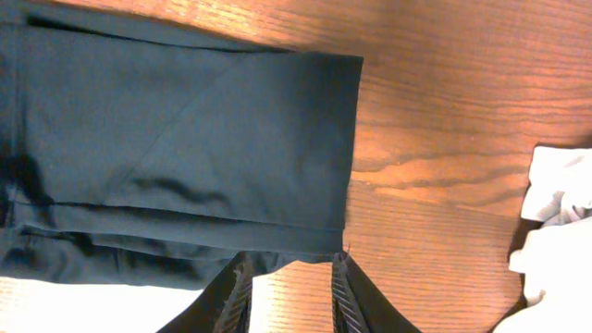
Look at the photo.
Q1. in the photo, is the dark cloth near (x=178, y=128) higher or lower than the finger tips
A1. Higher

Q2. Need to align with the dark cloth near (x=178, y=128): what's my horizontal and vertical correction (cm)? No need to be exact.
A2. left 8 and up 1

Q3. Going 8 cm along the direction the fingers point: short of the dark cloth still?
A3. Yep

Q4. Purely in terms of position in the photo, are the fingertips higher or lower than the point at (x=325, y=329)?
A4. Higher

